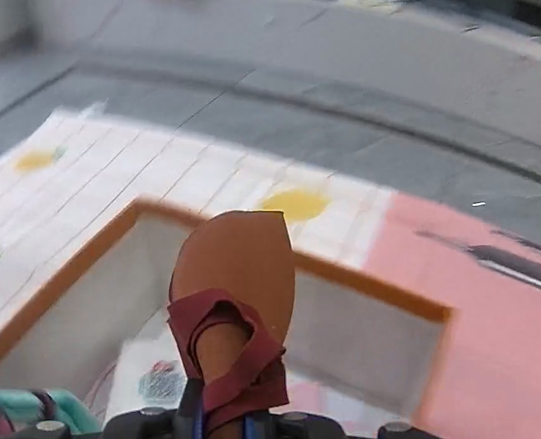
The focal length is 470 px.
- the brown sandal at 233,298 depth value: 132 millimetres
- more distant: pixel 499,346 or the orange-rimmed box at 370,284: Pixel 499,346
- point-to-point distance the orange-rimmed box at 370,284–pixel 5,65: 2358 millimetres
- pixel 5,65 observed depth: 2007 millimetres
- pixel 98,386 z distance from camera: 294 millimetres
